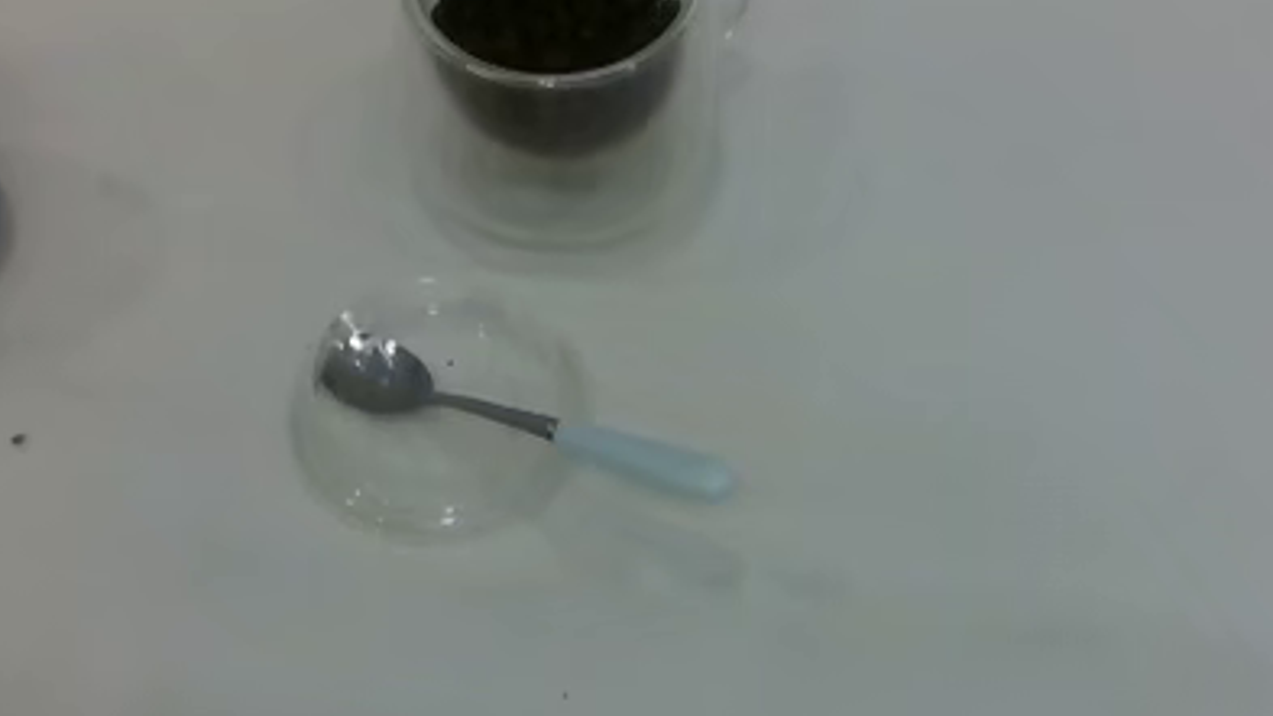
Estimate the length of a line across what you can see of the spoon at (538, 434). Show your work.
Actual size: about 12.5 cm
Endpoints: (326, 353), (710, 501)
Size in the image = sqrt((710 - 326)^2 + (501 - 353)^2) = 412 px
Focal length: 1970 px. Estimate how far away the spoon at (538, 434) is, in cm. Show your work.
Depth = focal length * actual size / size in the image = 1970 * 12.5 / 412 = 59.8 cm
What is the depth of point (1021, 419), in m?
0.583
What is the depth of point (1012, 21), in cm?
67.4
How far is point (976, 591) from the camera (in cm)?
55.2
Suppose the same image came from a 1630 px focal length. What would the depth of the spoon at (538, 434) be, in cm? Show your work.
Depth = focal length * actual size / size in the image = 1630 * 12.5 / 412 = 49.5 cm
